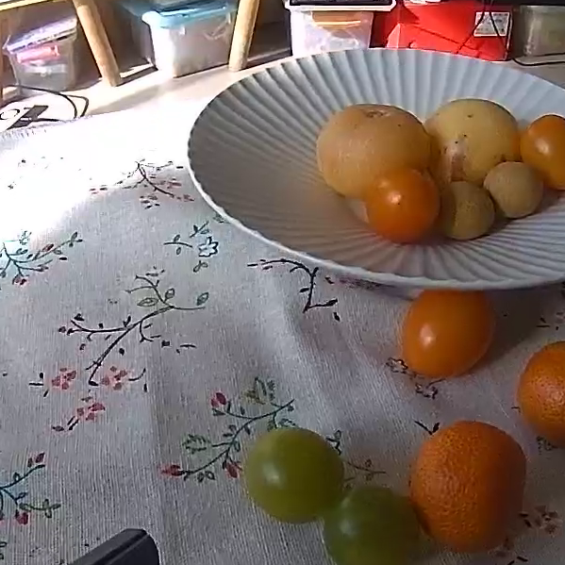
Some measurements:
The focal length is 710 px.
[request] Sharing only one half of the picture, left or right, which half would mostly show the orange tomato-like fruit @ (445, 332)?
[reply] Right.
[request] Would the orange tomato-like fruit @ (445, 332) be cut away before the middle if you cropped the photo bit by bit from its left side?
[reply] No.
